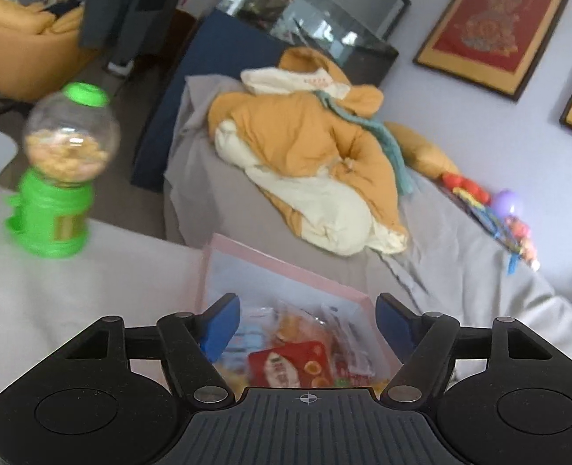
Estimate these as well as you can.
Operator: What depth does the camera see the green candy dispenser located at (57, 176) at? Round it.
Robot: 22 cm
Operator: Give me the range from the camera to the table located at (65, 303). Round it.
Robot: 22 cm
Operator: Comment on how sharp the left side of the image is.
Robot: Somewhat blurry
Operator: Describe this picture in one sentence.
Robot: A black gripper with blue inner pads is held over a pale pink-rimmed bin of packets, with a green candy dispenser to the left and an orange and cream plush toy lying on grey fabric behind.
Operator: Distance, the red packet located at (290, 362) to point (546, 217)? Round it.
Robot: 107 cm
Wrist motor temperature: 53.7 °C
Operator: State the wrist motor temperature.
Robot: 53.7 °C
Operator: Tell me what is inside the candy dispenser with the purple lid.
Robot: The dispenser's lid is green, not purple, and it holds small yellowish pieces.
Operator: Is the camera more than 10 cm away from the red packet located at (290, 362)? Return a boolean.
Robot: true
